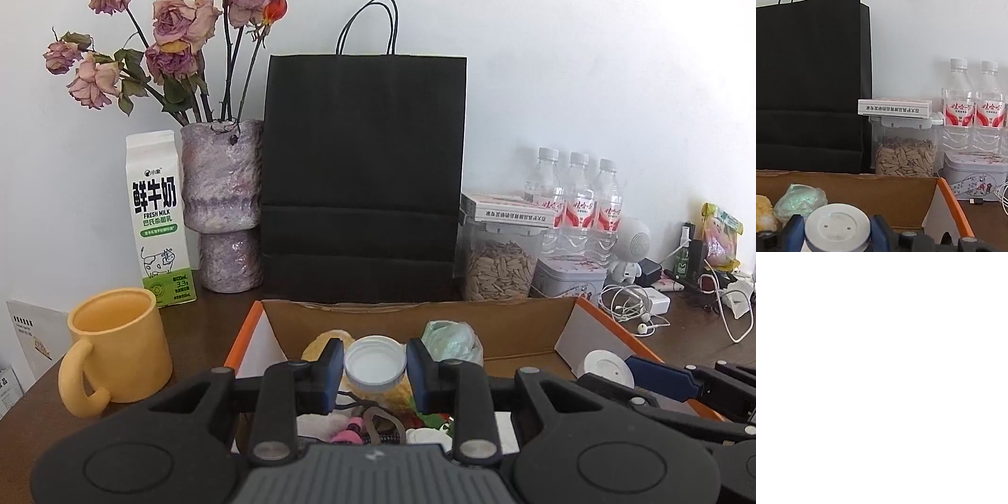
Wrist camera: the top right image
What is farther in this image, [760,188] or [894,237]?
[760,188]

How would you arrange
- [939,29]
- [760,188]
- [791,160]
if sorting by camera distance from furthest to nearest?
[939,29]
[791,160]
[760,188]

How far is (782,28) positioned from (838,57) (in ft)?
0.401

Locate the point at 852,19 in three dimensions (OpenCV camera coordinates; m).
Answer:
(-0.043, -0.170, 0.417)

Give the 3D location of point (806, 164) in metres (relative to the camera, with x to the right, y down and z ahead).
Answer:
(-0.132, 0.068, 0.469)

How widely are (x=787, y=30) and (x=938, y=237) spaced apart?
0.404 meters

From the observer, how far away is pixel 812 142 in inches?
18.23

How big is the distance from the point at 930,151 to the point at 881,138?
0.274 feet

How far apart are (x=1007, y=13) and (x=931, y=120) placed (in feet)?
1.004

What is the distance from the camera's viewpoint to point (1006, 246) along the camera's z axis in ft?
0.955

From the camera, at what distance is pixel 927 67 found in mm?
533

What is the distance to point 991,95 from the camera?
19.20 inches

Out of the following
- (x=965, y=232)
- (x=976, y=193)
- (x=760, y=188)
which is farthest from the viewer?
(x=976, y=193)

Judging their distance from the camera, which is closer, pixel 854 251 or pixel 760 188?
pixel 854 251

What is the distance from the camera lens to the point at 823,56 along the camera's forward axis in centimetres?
44.0

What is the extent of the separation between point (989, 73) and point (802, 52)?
1.120ft

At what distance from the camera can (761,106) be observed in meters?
0.469

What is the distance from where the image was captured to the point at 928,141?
435mm

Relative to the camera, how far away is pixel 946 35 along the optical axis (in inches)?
20.40

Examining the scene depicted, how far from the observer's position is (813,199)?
28.2cm

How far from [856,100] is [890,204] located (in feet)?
0.603

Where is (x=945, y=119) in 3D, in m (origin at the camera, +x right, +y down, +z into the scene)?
(0.114, -0.012, 0.488)

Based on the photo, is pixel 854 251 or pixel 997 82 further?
pixel 997 82
